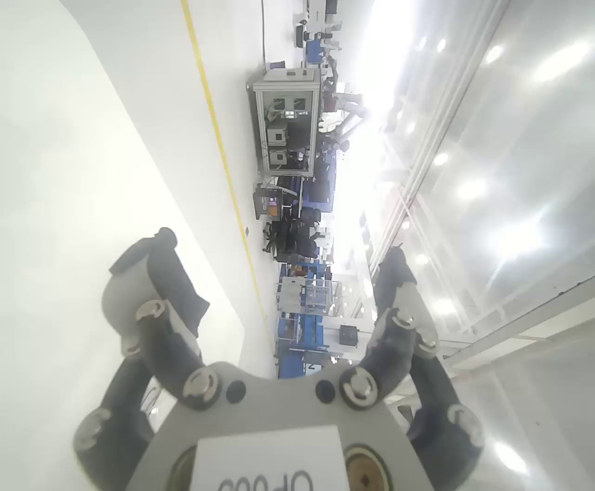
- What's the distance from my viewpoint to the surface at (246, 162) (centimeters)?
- I'd estimate 279.7 cm.
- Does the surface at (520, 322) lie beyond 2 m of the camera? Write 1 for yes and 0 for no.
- 1
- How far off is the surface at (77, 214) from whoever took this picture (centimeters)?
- The camera is 23.3 cm from the surface at (77, 214).
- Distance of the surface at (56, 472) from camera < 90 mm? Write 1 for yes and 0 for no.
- 0
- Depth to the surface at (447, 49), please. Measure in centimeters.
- It's 463.5 cm away.
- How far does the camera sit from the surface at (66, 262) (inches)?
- 8.8 in or so.
